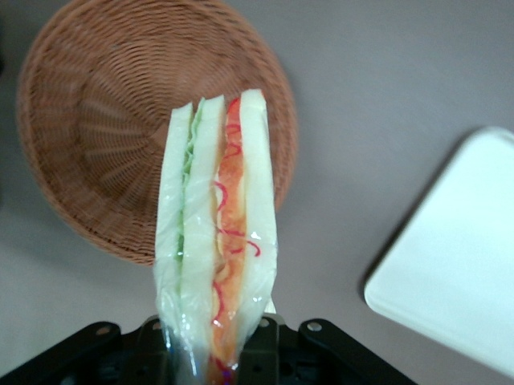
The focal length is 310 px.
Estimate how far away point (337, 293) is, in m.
0.428
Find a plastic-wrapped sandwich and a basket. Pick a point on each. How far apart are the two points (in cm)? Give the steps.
Plastic-wrapped sandwich: pixel (214, 270), depth ≈ 11.2 cm
Basket: pixel (108, 70), depth ≈ 34.2 cm
Difference across the image ≈ 22.5 cm
Depth difference = 34.2 - 11.2 = 23.0 cm
Total distance = √(difference across the image² + depth difference²) = √(22.5² + 23.0²) = 32.2 cm
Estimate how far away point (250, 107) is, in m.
0.153
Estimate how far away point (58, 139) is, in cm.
35.3
